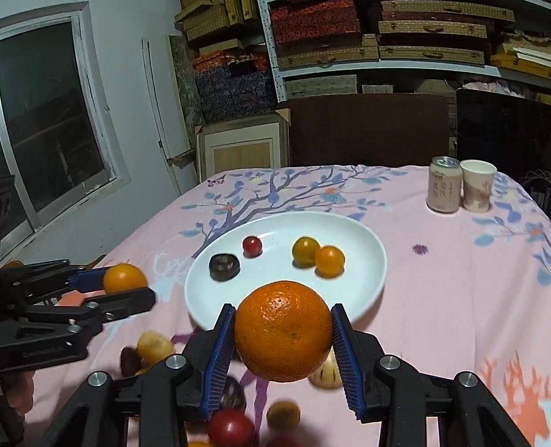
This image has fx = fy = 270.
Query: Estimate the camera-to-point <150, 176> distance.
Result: 58.4 in
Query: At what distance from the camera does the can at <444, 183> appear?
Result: 15.6 in
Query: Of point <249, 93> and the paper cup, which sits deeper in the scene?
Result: point <249, 93>
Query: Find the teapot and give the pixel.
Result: I can't find the teapot in this picture.
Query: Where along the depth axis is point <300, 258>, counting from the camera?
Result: 13.9 in
